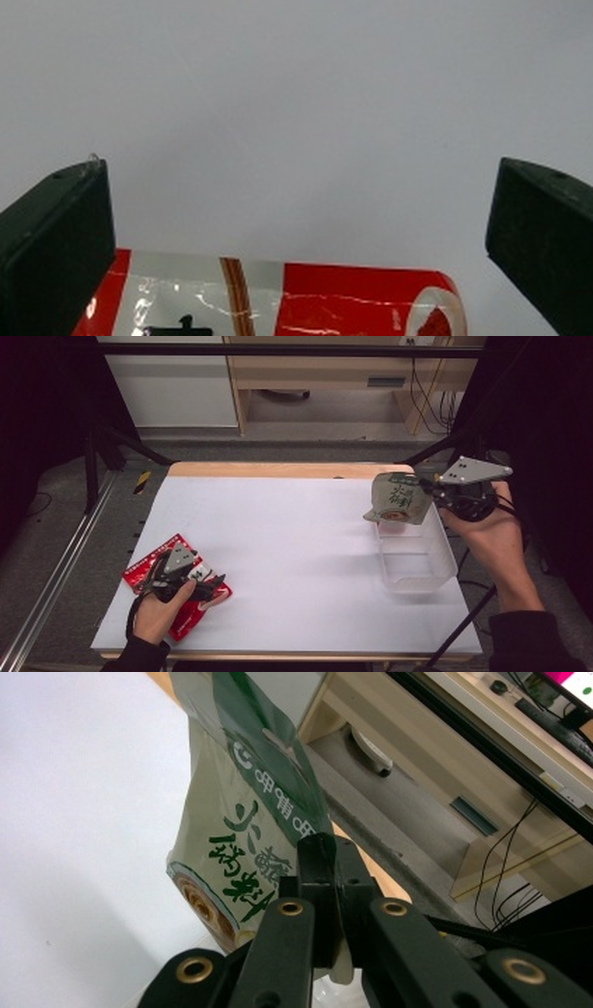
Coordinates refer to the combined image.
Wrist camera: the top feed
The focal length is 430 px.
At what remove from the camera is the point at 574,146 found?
19.5 centimetres

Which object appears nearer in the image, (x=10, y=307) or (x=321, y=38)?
(x=10, y=307)

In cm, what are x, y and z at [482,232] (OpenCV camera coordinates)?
(7.1, 2.5, 17.2)

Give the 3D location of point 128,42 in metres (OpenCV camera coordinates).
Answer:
(-0.096, -0.072, 0.233)

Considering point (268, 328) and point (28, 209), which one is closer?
point (28, 209)

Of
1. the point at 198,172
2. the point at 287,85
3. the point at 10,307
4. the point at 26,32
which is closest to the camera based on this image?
the point at 10,307

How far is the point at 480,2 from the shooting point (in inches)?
9.84

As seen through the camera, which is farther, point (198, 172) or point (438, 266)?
point (198, 172)

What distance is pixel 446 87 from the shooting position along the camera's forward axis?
21.4 centimetres

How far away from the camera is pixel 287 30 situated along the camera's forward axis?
0.24 meters

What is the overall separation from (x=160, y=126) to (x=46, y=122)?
2.35 inches

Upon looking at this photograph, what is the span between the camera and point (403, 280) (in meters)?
0.14

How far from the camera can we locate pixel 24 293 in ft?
0.20

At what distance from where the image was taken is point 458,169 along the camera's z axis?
0.616ft

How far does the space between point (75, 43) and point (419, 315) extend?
0.737 ft

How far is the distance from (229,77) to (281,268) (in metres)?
0.11

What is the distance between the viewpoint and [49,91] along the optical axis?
0.21 meters

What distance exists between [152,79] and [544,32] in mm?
209

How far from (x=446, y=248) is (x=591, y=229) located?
95 mm

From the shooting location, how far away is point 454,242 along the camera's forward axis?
170mm

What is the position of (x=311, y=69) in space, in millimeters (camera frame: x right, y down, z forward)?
(7, -51, 221)

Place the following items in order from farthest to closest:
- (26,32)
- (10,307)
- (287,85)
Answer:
1. (26,32)
2. (287,85)
3. (10,307)

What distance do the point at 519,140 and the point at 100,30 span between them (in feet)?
0.75
